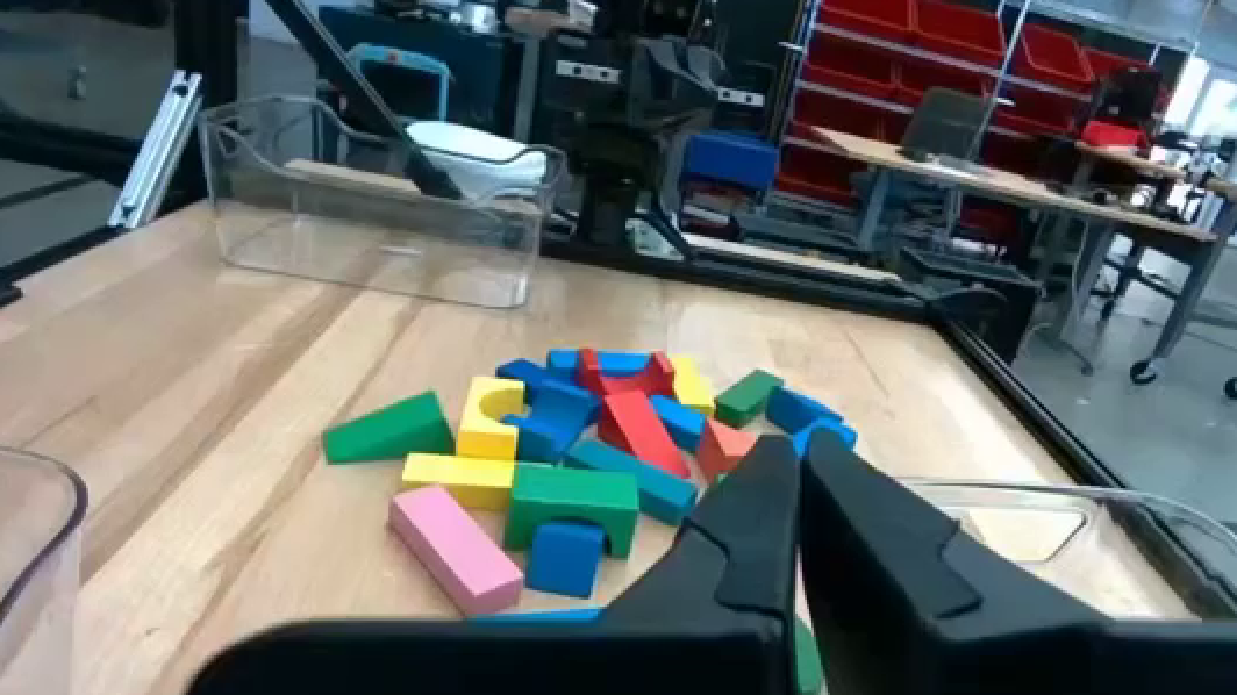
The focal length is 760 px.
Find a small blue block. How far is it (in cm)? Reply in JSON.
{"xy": [566, 549], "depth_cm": 33.0}
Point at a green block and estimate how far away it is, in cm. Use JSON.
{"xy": [405, 426], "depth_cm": 39.3}
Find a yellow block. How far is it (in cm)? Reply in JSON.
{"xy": [482, 438], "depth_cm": 38.2}
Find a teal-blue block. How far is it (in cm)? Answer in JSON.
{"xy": [668, 493], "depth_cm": 39.7}
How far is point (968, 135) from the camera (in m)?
3.464
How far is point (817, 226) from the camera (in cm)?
344.6
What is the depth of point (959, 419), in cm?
60.4
